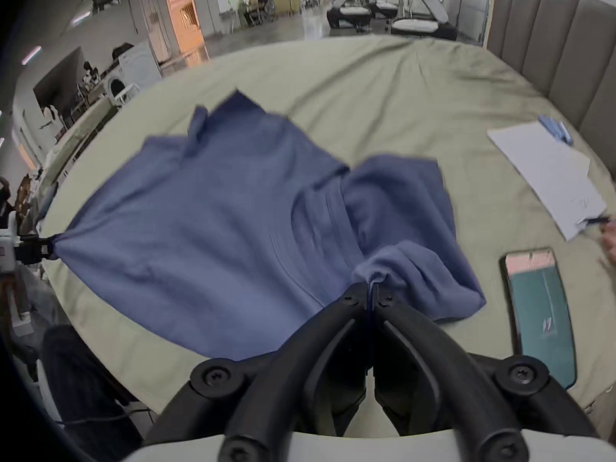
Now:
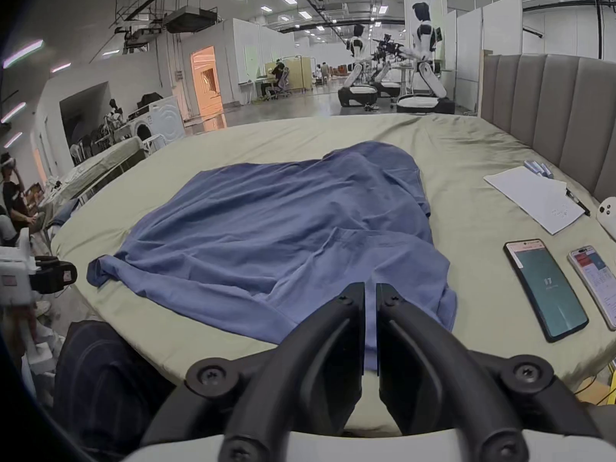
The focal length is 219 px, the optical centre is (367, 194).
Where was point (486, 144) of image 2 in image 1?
[491, 84]
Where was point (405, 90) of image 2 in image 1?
[403, 12]
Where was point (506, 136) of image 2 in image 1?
[517, 76]
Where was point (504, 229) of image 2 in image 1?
[507, 225]
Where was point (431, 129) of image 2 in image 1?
[424, 58]
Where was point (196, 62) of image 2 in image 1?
[172, 0]
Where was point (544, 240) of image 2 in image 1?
[556, 250]
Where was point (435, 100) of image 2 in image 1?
[435, 24]
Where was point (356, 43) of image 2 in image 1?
out of view
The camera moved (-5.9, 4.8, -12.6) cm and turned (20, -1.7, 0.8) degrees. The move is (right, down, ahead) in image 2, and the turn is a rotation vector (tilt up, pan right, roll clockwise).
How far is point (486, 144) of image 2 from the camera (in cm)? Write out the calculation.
In image 1: (491, 84)
Lens distortion: too large to triangulate
Estimated depth ≈ 65.4 cm
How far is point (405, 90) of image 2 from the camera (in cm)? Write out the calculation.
In image 1: (403, 12)
Lens distortion: too large to triangulate
Estimated depth ≈ 453.6 cm
